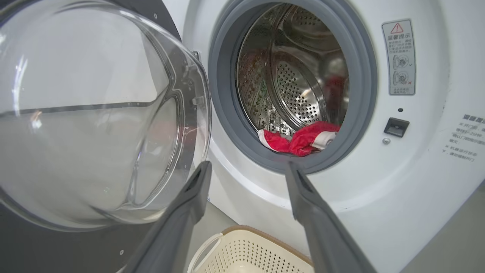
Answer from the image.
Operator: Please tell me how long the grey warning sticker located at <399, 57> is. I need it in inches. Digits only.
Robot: 3.3
